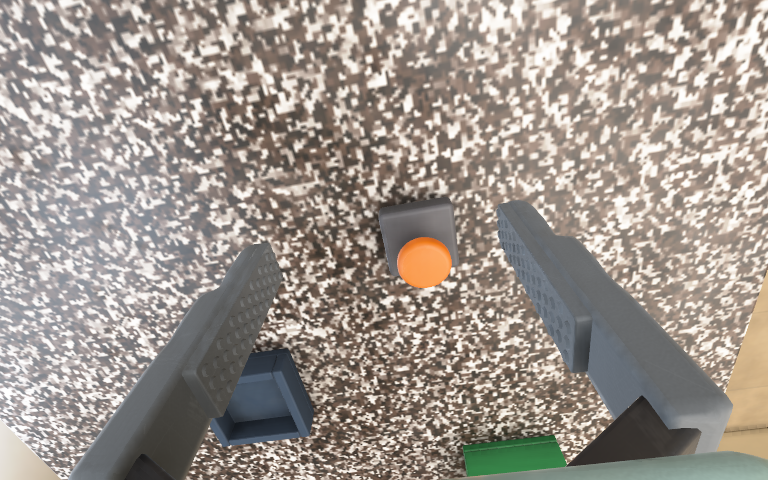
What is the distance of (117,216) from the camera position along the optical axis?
0.285 m

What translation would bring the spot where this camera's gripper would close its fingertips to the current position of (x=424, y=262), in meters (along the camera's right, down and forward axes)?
(0.026, 0.014, 0.108)

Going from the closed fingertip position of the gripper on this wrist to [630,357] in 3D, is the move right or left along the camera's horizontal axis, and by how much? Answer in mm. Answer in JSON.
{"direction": "right", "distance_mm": 42}

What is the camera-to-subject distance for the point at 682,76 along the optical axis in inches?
9.39

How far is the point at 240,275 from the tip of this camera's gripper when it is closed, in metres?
0.050

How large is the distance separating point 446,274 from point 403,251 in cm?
3.3

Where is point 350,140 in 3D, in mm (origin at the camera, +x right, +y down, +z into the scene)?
(-23, -69, 258)

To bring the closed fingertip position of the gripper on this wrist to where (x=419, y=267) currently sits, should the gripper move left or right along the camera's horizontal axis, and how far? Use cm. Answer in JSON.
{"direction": "right", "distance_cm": 2.3}

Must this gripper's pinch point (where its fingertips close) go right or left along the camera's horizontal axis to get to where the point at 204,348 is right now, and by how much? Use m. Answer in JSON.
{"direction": "left", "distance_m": 0.043}

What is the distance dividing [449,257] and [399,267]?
0.109 feet

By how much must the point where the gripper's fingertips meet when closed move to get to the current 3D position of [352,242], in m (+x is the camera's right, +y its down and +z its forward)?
(-0.025, 0.001, 0.160)

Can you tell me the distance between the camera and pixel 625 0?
0.720 ft

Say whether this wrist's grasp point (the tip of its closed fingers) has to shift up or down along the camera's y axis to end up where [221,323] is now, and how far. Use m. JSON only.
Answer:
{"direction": "down", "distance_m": 0.021}

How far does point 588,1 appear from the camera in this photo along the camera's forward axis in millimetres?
220

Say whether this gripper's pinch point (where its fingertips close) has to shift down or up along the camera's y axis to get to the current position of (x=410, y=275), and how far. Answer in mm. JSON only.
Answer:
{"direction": "down", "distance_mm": 23}

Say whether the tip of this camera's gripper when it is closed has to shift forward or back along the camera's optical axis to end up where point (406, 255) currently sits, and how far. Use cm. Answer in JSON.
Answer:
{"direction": "forward", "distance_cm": 10.6}

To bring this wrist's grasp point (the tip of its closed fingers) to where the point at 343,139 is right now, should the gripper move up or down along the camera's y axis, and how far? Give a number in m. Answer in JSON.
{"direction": "up", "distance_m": 0.070}

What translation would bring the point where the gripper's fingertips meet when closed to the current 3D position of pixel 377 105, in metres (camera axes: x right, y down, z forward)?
(-0.004, -0.090, 0.112)

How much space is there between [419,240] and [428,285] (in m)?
0.033

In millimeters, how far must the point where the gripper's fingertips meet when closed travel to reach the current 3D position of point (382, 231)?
137
